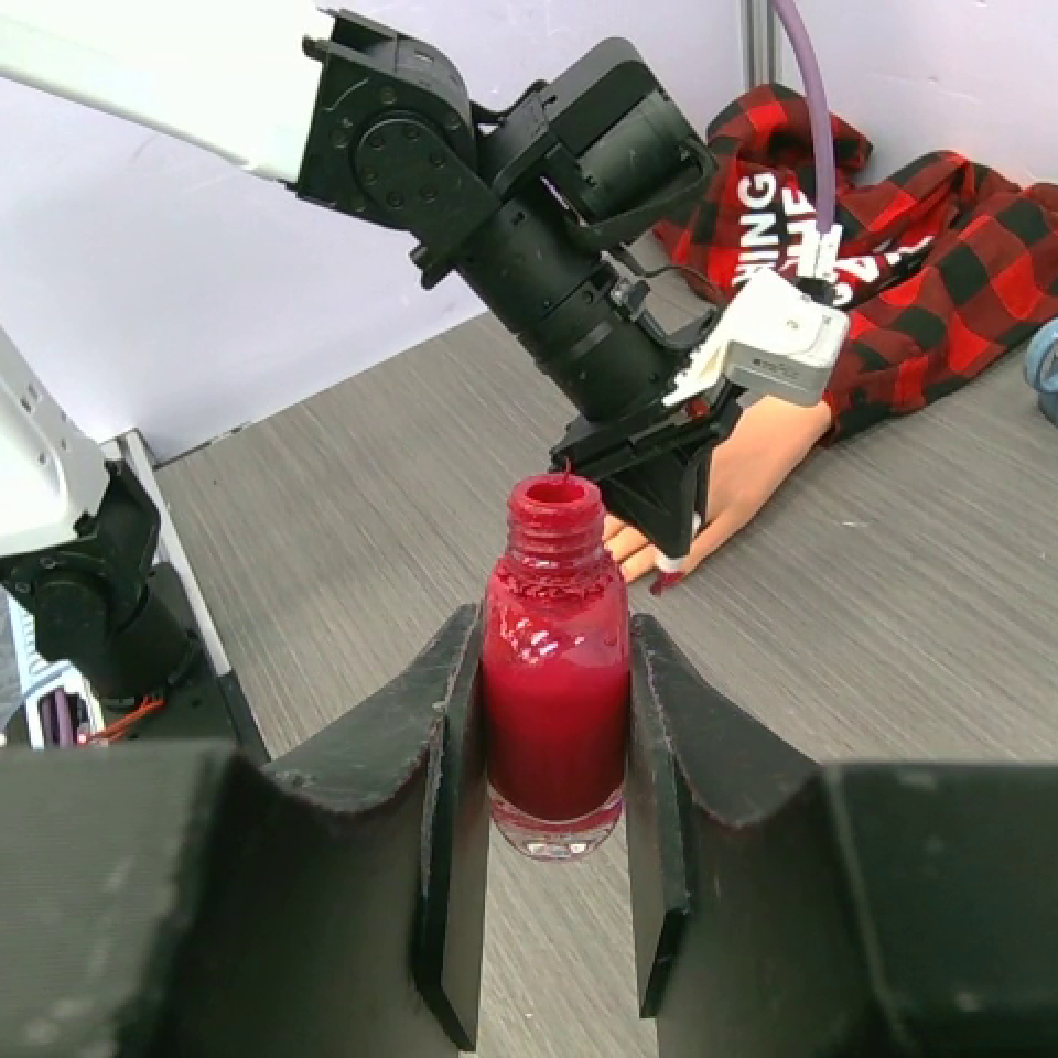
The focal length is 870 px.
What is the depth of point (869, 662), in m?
0.474
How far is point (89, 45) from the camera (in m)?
0.297
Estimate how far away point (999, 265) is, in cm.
64.3
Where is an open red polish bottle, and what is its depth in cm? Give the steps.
Location: (556, 706)
Edges: (484, 668), (629, 663)
Size in pixels = √((629 − 484)² + (668 − 663)²) = 145 px
True size ≈ 1.9 cm
Depth = focal length × true size / size in pixels = 870 × 1.9 / 145 = 11.4 cm
